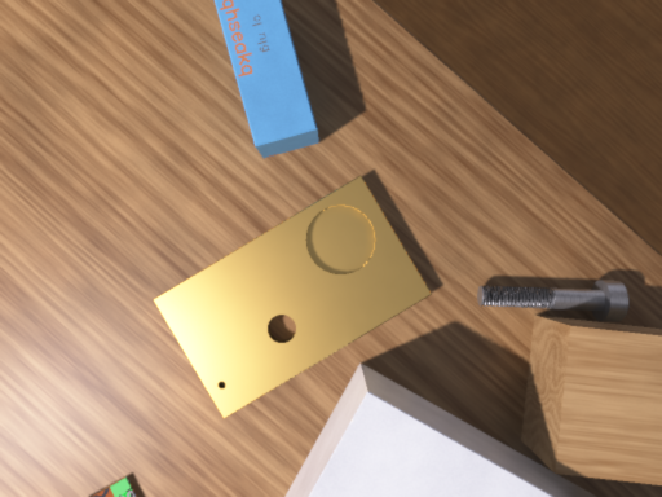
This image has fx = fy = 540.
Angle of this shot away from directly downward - 1 degree
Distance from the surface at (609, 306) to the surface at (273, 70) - 8.6in
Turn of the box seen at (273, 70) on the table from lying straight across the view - 74 degrees
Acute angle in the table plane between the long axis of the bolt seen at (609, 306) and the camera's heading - 88 degrees
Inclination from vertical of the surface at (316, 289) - 90 degrees
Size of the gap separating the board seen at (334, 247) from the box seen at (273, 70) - 1.2in
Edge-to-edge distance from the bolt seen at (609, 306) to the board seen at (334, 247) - 1.1in
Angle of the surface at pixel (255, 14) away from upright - 90 degrees
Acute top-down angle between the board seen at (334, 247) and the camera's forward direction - 59 degrees
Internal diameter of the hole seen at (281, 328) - 0.6in
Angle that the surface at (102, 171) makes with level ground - 0 degrees
